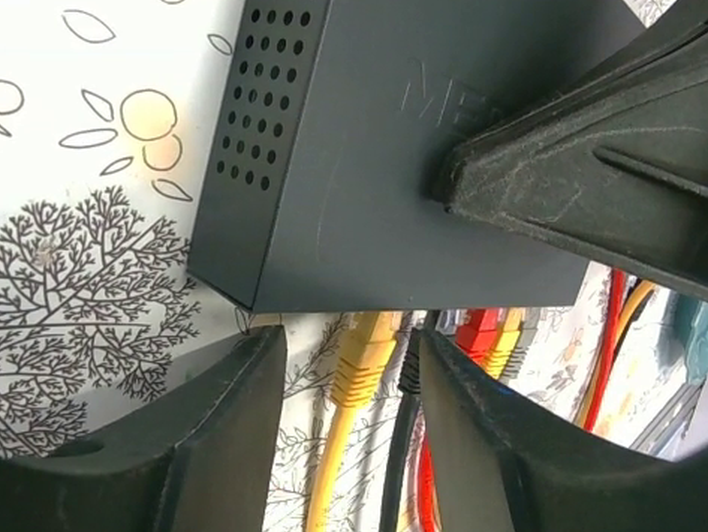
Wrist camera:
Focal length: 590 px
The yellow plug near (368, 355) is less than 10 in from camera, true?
yes
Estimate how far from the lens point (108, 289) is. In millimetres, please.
115 mm
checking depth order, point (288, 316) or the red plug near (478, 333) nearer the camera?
point (288, 316)
